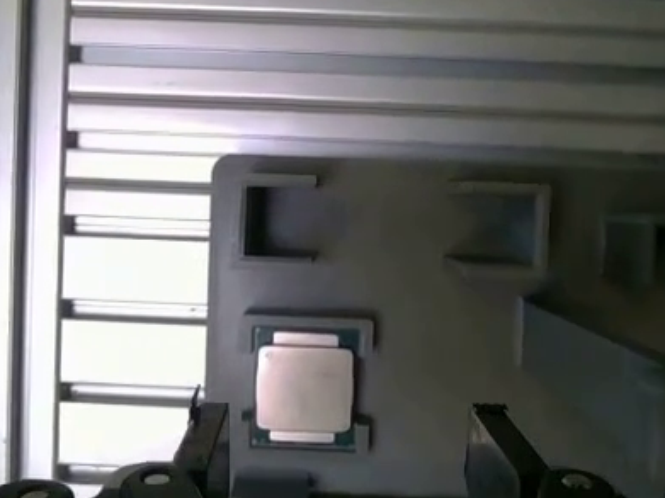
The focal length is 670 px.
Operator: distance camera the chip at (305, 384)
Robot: 11.7 in
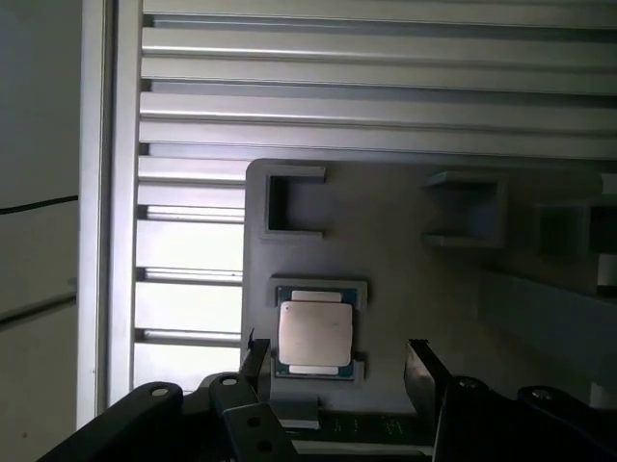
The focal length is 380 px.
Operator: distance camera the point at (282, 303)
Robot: 8.6 in
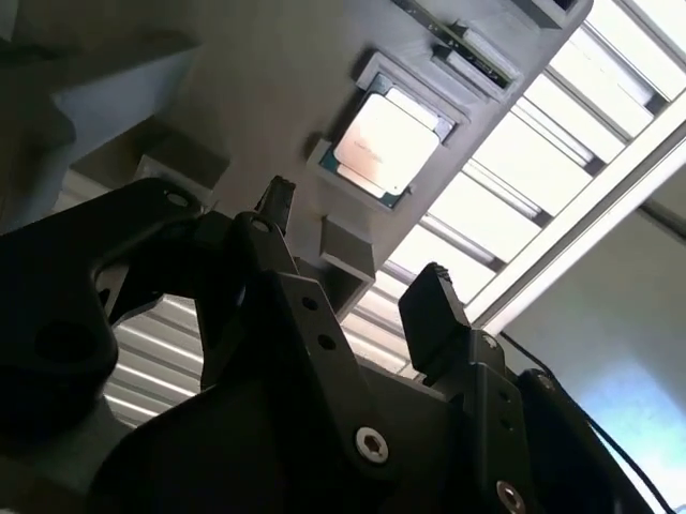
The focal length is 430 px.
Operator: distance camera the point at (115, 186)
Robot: 9.4 in
